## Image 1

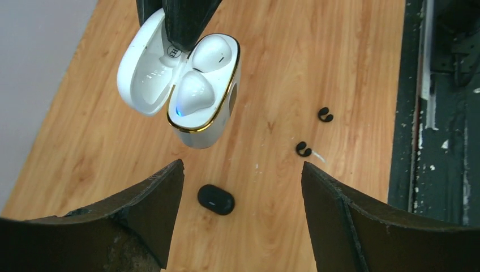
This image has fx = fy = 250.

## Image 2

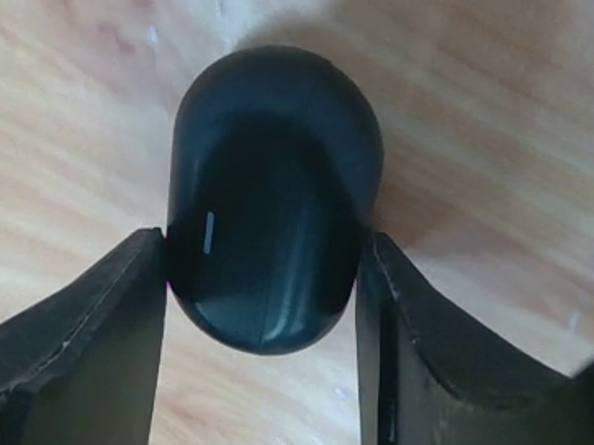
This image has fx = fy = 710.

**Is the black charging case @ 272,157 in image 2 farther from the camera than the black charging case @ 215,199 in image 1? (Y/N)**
N.

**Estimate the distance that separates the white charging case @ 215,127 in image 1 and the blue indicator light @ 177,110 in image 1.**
0.7 inches.

